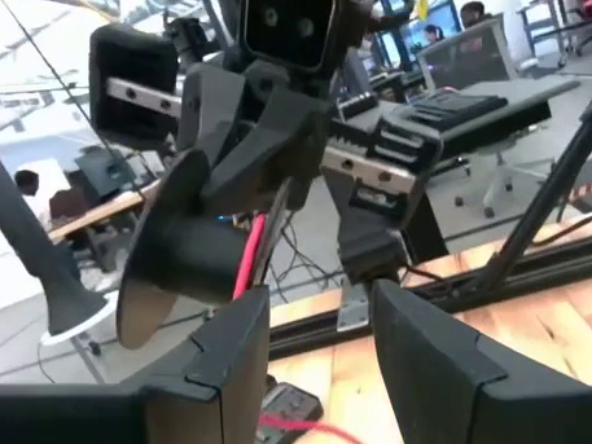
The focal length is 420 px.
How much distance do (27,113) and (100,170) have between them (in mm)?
1112

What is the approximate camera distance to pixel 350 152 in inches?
8.80

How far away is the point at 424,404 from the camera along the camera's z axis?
0.078 meters

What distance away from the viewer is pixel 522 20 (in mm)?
4562

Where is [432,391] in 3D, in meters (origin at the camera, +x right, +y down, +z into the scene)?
(0.024, 0.030, 0.075)

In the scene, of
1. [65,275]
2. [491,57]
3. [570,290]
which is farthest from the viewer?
[491,57]

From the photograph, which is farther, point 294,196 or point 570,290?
point 570,290

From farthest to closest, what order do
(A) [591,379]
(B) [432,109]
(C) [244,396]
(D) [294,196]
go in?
(B) [432,109]
(A) [591,379]
(D) [294,196]
(C) [244,396]

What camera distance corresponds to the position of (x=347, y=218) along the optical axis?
588 millimetres

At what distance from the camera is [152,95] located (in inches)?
8.80

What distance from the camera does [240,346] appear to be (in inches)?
2.65

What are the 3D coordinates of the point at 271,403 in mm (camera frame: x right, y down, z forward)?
(-32, 236, 541)

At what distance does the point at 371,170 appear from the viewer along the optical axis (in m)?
0.219

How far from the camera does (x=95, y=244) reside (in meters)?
3.510

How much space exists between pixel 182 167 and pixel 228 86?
81 mm

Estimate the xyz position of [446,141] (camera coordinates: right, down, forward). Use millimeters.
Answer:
(328, -176, 925)

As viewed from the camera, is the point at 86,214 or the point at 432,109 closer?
the point at 432,109

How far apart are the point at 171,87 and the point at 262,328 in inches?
7.35

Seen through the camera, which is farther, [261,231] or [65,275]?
[65,275]

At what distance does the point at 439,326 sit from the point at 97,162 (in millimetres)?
4156

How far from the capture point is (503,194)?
273.7 cm

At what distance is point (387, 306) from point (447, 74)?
2.658 m

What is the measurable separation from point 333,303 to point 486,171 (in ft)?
9.109
